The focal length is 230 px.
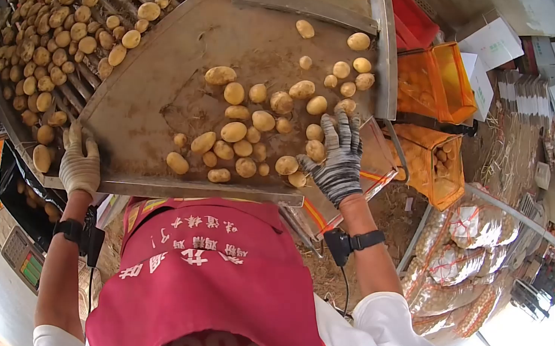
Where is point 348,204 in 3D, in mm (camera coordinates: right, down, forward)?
(128, 55, 397)

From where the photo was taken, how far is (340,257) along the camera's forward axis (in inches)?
15.22

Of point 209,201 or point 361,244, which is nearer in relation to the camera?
point 209,201

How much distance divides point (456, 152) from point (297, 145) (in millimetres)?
788

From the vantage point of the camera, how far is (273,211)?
376 mm

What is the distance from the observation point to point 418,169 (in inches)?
31.71

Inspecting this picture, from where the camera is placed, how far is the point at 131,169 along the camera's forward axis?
38.8 centimetres

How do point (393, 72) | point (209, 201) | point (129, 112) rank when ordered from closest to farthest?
point (209, 201), point (129, 112), point (393, 72)

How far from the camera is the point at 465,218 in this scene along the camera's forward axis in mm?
990

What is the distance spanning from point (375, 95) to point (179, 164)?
432 mm

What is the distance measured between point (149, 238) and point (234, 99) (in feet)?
0.87

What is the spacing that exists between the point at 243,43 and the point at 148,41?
18.1 centimetres

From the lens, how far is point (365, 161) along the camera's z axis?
122.4cm

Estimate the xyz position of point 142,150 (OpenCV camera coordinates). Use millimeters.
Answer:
(-256, -48, 385)

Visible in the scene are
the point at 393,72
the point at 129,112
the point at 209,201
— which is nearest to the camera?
the point at 209,201

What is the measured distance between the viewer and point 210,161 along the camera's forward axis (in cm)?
40.4

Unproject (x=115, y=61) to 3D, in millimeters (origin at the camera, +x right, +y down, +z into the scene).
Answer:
(-284, -207, 297)

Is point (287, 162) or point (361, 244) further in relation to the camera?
point (287, 162)

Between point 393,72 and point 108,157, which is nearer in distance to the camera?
point 108,157

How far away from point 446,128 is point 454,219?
715 millimetres

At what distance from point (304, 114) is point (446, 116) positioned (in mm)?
620

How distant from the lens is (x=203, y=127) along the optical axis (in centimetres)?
40.6

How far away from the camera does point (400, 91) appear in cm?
92.4
